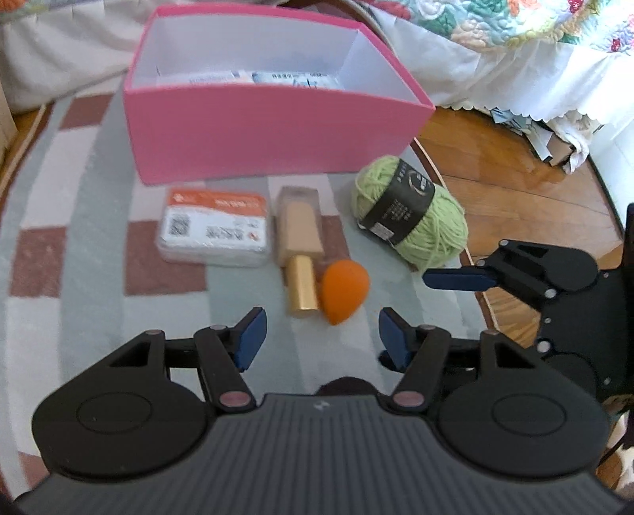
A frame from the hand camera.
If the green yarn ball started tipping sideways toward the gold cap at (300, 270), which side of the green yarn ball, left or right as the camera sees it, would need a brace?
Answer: left
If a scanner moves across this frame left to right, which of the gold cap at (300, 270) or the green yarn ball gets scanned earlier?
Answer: the gold cap
